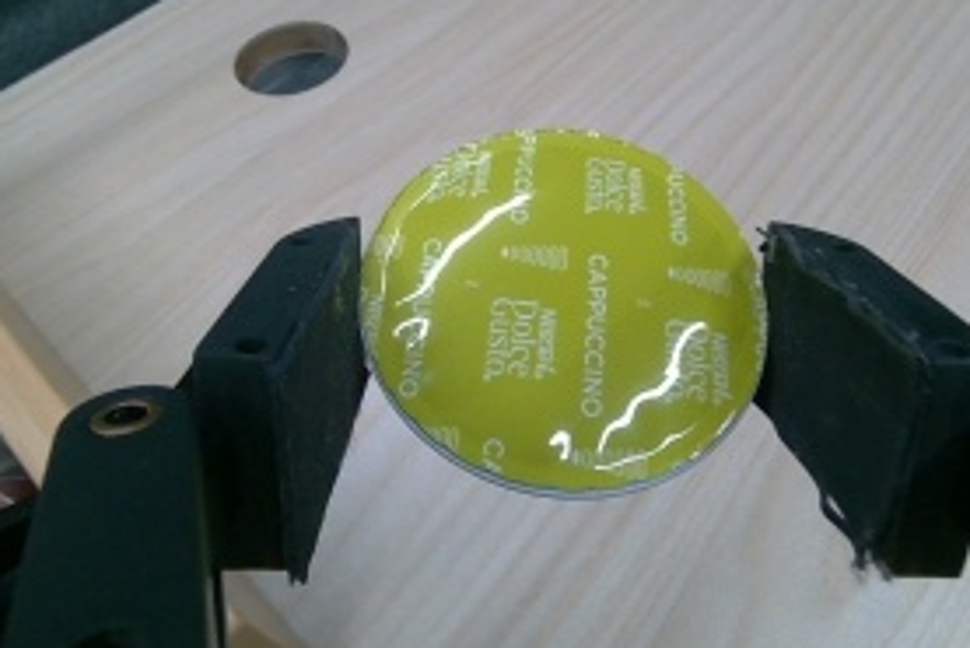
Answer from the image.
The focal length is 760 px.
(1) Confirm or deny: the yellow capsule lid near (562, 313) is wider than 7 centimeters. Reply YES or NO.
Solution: NO
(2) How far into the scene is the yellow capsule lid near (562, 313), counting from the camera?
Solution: around 8.3 centimeters
